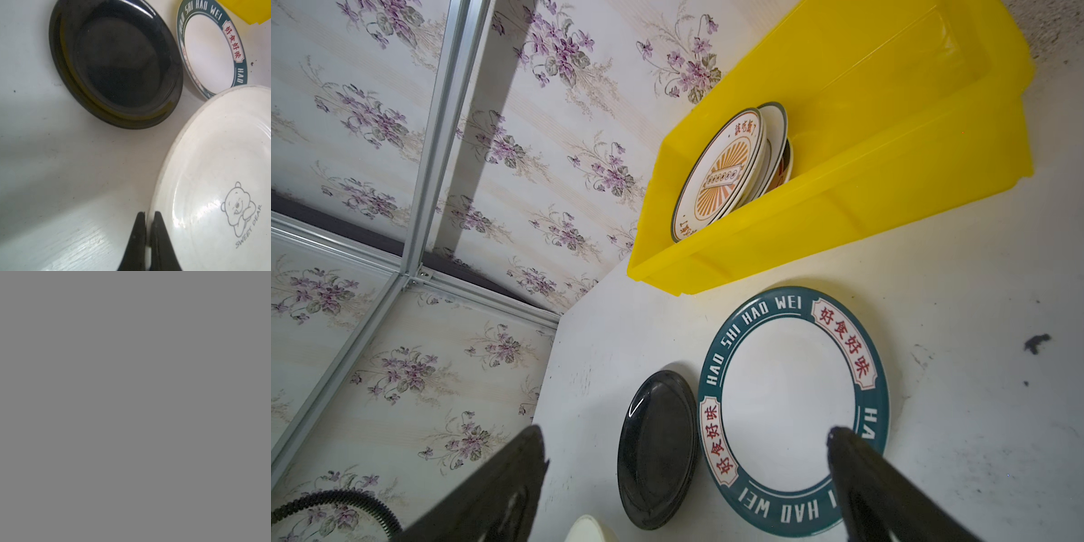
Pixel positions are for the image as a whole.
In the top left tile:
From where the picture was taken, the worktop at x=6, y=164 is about 12.7 cm away.
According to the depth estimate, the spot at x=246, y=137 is 13.8 cm from the camera.
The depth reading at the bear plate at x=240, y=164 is 14.1 cm.
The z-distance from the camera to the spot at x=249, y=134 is 13.7 cm.
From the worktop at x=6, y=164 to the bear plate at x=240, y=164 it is 20.4 cm.
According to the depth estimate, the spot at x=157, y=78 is 19.0 cm from the camera.
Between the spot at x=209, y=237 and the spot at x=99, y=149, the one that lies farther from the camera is the spot at x=99, y=149.
